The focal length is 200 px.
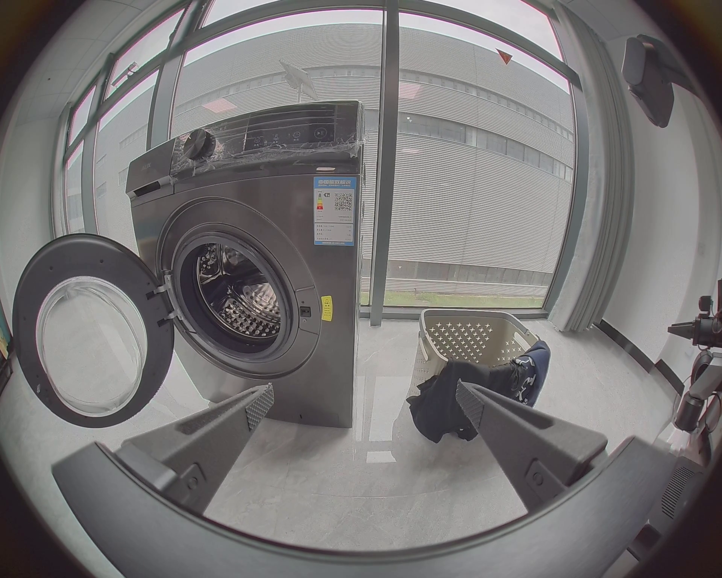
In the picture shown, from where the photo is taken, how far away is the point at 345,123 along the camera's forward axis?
23.4 cm

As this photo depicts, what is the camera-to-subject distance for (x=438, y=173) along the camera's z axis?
0.92 meters

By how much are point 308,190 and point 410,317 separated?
3.480 feet

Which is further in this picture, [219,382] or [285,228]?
[219,382]

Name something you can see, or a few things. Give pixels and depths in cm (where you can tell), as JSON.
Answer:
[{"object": "drum", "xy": [237, 295], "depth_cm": 66.6}, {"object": "door", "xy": [82, 331]}]

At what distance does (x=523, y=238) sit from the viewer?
3.492ft

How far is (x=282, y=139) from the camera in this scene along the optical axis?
24.1cm

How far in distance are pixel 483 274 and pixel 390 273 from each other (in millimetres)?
640

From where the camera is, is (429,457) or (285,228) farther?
(429,457)

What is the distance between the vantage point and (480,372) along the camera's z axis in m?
0.40

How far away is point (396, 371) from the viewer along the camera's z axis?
0.82 meters

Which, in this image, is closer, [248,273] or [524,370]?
[524,370]

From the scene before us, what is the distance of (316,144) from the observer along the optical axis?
243 millimetres

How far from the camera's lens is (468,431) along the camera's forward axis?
46.1 cm

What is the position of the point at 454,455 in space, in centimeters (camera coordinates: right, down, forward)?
(30.0, 53.2, 46.5)

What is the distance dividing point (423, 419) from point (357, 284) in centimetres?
40.6

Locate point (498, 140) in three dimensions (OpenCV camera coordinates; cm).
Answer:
(80.8, -86.4, 81.3)

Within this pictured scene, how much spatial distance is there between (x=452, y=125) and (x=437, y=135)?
0.11 meters
